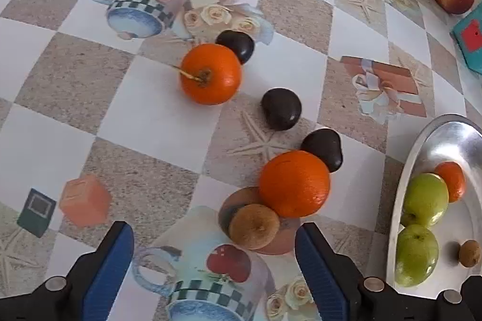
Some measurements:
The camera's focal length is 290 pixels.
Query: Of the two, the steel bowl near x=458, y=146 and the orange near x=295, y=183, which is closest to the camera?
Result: The orange
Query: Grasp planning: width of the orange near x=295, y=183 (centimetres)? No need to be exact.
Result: ~4 cm
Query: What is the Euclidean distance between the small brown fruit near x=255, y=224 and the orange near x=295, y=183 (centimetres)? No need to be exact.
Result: ~3 cm
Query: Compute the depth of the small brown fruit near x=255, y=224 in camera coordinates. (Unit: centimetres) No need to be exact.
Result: ~15 cm
